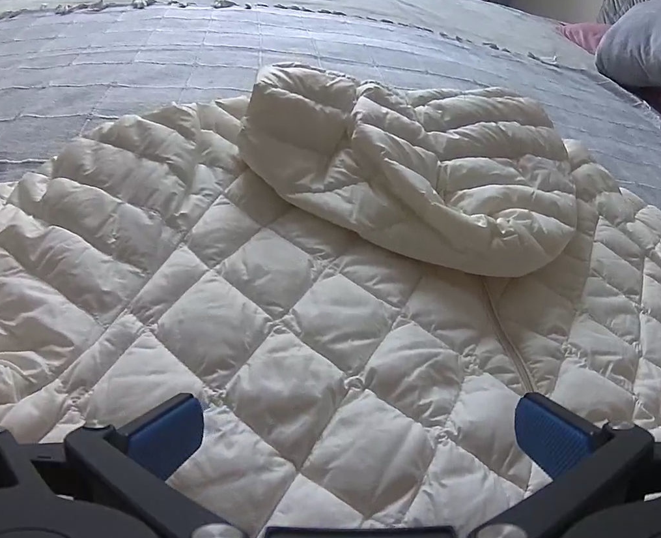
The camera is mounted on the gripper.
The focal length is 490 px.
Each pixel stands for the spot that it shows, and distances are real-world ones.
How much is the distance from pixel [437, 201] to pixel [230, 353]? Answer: Straight line: 14.5 cm.
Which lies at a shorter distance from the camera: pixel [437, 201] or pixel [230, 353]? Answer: Pixel [230, 353] is closest.
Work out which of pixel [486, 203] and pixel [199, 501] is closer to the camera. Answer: Pixel [199, 501] is nearer the lens.
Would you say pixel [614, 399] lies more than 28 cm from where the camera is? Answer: No.
